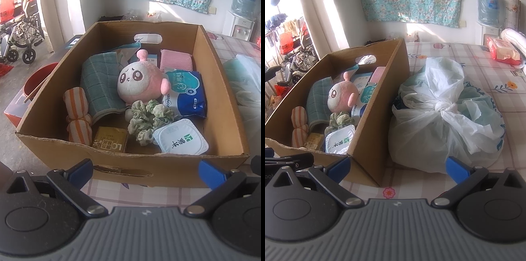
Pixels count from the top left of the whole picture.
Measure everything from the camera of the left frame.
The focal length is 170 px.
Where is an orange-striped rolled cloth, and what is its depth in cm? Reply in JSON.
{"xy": [77, 116], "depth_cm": 26.3}
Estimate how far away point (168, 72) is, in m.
0.36
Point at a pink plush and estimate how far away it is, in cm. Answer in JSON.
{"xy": [139, 83], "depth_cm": 29.4}
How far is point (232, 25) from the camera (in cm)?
140.3
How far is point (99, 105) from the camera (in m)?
0.29
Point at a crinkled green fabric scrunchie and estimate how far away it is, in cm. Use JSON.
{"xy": [147, 118], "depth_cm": 28.4}
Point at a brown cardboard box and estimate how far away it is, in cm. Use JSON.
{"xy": [219, 79], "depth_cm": 24.5}
